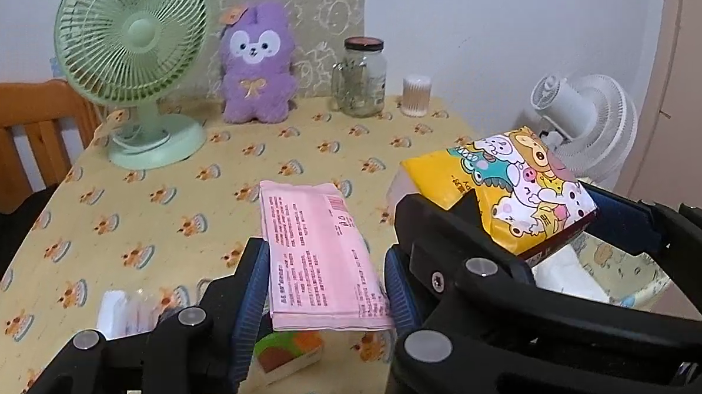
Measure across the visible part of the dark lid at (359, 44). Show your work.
Physical span ≈ 7.0 cm
Edge pixels: (344, 44), (383, 44)
Apparent span = 383 − 344 = 39 px
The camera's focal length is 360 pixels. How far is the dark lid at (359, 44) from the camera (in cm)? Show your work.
Depth = focal length × physical span ÷ apparent span = 360 × 7.0 ÷ 39 = 64.6 cm
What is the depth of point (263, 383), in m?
0.237
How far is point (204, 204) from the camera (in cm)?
43.4
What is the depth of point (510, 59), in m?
0.786
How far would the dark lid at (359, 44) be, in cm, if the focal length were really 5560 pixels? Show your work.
Depth = focal length × physical span ÷ apparent span = 5560 × 7.0 ÷ 39 = 997.9 cm
